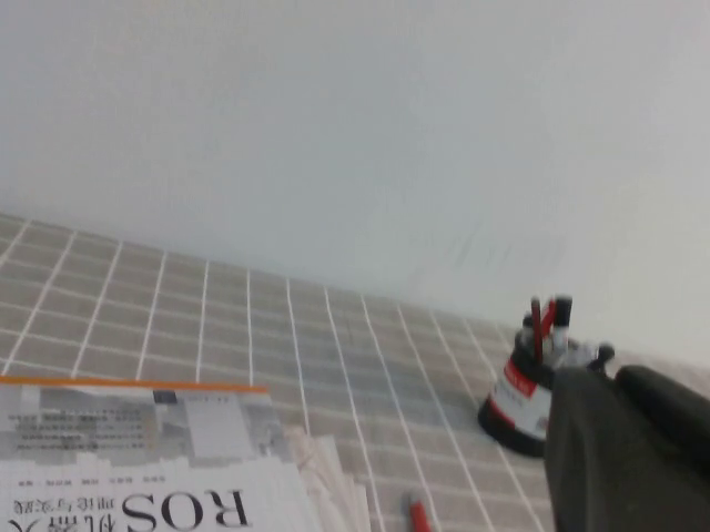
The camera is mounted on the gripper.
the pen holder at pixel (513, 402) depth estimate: 62 cm.
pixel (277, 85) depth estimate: 71 cm.
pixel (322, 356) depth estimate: 66 cm.
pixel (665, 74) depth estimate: 75 cm.
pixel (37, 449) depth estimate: 39 cm.
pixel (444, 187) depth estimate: 78 cm.
